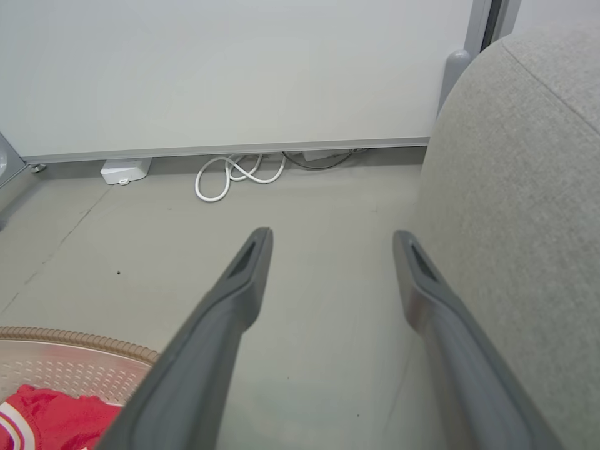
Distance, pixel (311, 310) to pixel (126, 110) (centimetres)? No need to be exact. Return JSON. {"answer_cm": 53}
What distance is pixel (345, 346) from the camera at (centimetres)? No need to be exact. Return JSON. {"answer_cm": 41}
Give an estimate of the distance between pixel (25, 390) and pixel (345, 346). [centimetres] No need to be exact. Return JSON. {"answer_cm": 37}
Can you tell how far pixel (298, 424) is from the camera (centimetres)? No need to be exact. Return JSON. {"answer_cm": 35}
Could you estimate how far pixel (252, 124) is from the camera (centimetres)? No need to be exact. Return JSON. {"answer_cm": 62}
